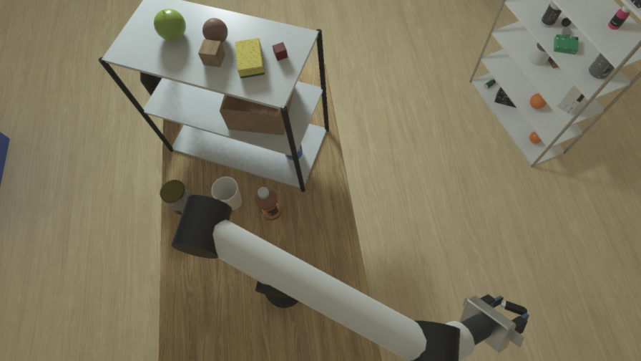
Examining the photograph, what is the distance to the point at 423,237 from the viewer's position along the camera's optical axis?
2.173 m

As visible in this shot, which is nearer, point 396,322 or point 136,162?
point 396,322

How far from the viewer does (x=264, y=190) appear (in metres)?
1.166

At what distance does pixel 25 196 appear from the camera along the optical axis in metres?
2.410

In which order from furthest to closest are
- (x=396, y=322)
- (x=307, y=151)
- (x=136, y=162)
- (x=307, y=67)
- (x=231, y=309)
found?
1. (x=136, y=162)
2. (x=307, y=67)
3. (x=307, y=151)
4. (x=231, y=309)
5. (x=396, y=322)

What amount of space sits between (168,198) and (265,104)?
47.8 cm

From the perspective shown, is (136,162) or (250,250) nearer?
(250,250)

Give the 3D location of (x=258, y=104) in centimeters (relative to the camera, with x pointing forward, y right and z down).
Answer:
(118.5, -17.4, -21.3)

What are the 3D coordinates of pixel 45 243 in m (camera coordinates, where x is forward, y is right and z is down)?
(2.283, -1.493, 0.340)

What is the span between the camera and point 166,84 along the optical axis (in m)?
1.239

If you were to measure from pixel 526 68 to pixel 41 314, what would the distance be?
2719 millimetres

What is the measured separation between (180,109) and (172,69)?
0.757ft

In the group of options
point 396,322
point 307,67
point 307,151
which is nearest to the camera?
point 396,322

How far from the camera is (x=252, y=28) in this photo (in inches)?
40.16

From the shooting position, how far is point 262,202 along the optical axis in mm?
1181

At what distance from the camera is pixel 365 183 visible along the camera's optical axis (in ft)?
7.615

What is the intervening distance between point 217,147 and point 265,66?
500mm

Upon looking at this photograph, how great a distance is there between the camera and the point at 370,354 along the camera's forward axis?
3.640ft

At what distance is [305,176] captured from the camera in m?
1.328

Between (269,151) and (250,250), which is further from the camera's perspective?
(269,151)

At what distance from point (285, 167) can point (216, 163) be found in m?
0.230

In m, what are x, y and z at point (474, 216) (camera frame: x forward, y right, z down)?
(2.204, 0.808, 0.189)

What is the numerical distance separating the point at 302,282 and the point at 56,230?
7.037ft
